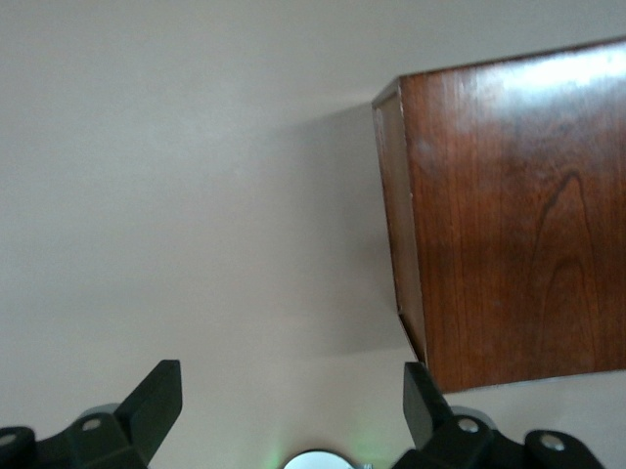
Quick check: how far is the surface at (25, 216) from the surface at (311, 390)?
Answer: Looks like 56.0 centimetres.
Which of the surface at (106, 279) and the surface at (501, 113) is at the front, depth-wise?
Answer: Looks like the surface at (501, 113).
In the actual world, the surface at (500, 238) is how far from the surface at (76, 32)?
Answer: approx 63.6 centimetres
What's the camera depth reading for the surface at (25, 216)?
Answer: It's roughly 61.2 centimetres from the lens.
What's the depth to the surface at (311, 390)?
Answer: I'd estimate 67.3 centimetres.
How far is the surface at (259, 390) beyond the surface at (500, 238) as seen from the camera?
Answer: 29.0 centimetres behind.
